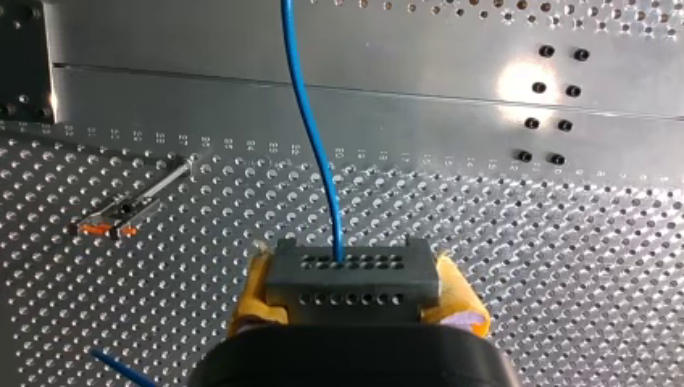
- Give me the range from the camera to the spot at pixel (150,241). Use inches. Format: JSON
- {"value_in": 18.2}
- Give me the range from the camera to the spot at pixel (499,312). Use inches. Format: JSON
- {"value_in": 19.3}
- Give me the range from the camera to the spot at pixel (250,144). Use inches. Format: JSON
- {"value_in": 17.1}
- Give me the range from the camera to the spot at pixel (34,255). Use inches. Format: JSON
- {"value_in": 18.4}
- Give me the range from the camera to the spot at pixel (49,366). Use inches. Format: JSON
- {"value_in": 19.9}
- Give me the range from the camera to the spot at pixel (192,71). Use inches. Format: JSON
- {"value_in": 16.3}
